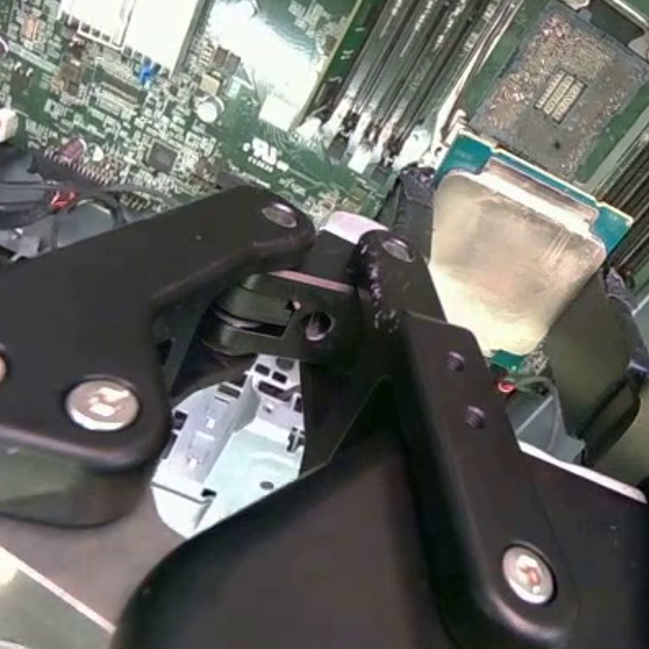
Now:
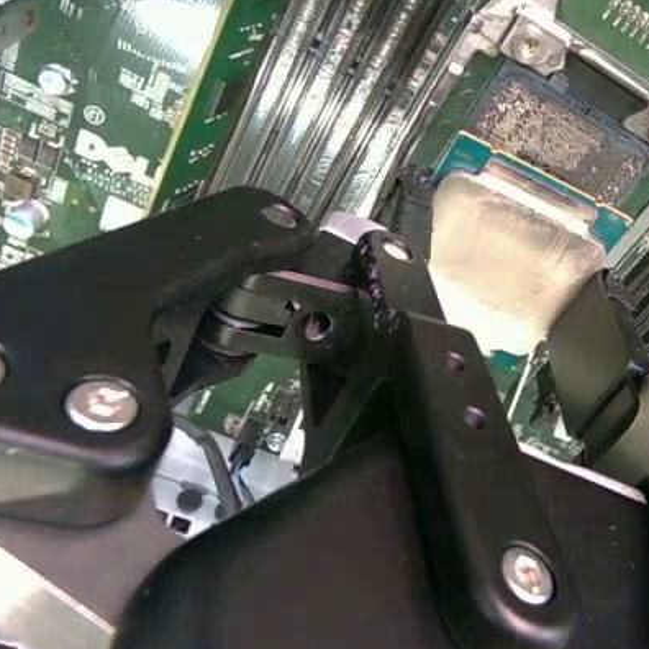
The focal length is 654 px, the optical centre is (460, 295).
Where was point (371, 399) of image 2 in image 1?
on the gripper
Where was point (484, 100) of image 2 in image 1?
[534, 26]
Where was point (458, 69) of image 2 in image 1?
[517, 5]
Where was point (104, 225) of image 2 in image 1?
[261, 116]
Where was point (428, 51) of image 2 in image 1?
out of view
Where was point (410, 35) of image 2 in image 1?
out of view
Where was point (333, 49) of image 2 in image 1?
out of view
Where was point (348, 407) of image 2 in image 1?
on the gripper
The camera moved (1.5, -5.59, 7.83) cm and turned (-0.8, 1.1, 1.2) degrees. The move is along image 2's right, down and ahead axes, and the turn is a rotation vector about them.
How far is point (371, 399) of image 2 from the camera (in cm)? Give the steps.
Match in image 1: it moves with the camera, so can't triangulate
Depth ≈ 9.1 cm
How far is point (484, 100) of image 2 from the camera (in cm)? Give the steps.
Match in image 1: (534, 26)
Lens distortion: small
Corrected for the turn = (534, 26) rotated by (0.8, -1.1, -1.2) degrees = (516, 14)
Parallax in y = 14 − 100 = -86 px
Pixels from centre = 14 − 295 = -281 px
Depth = (focal length × move down − pixels from centre × move ahead) ÷ parallax = (654 × (-5.59) − (-281) × 7.83) ÷ (-86) = (-3655.86 − (-2200.23)) ÷ (-86) = -1455.63 ÷ (-86) = 16.9 cm
